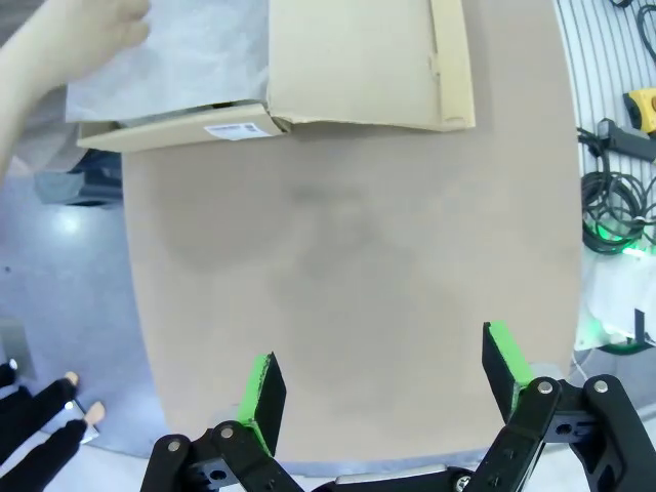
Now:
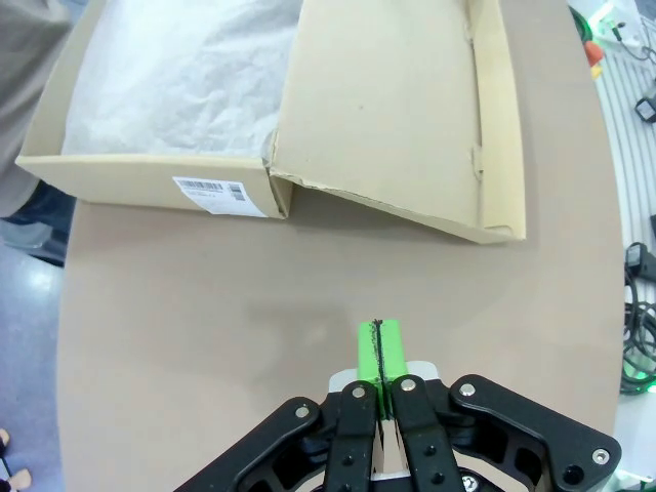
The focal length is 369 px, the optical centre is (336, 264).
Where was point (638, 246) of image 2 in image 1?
[606, 122]
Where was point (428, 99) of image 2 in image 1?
[385, 26]
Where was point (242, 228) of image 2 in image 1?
[258, 146]
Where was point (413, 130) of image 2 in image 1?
[373, 55]
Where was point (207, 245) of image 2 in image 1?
[234, 164]
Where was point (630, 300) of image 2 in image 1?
[602, 170]
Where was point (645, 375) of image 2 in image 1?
[619, 238]
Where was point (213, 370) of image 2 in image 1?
[255, 254]
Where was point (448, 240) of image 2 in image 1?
[416, 132]
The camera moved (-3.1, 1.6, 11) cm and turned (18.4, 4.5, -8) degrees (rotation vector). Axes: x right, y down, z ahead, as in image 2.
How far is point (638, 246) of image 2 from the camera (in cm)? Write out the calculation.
Same point in image 1: (606, 122)
Lens distortion: too large to triangulate
Depth ≈ 42.7 cm
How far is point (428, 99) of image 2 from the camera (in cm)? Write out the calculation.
Same point in image 1: (385, 26)
Lens distortion: too large to triangulate
Depth ≈ 29.8 cm
